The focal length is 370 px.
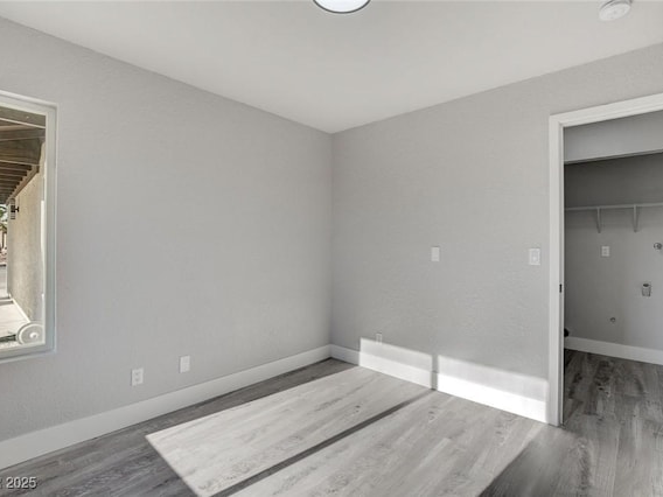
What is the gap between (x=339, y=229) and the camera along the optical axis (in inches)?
165

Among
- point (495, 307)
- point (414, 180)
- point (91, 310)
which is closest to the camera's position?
point (91, 310)

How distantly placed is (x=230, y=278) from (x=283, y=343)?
920 millimetres

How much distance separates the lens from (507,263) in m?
2.91

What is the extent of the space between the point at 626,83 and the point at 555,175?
70cm

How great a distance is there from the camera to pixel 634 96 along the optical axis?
2.37m

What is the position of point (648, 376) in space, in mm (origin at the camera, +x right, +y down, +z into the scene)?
(3114, 1255, 3523)

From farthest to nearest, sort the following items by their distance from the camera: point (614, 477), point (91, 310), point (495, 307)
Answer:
point (495, 307) > point (91, 310) > point (614, 477)

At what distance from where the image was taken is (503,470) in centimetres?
211

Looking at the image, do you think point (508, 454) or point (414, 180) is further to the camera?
point (414, 180)

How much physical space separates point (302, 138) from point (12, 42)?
7.60ft

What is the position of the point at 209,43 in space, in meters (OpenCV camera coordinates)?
(-0.77, -1.30, 2.38)

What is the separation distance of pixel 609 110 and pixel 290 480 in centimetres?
309

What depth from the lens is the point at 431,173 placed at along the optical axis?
339 cm

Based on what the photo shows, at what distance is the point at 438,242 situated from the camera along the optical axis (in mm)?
3334

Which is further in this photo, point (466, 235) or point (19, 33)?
point (466, 235)

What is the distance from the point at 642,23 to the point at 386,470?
9.72ft

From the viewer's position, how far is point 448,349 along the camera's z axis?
3244 millimetres

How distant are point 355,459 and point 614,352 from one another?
12.0 feet

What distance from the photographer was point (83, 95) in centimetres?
247

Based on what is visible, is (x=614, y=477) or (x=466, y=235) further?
(x=466, y=235)

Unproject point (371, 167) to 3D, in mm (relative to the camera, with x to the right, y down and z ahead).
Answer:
(426, -848, 3856)

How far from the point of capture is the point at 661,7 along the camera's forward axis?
1.91 m
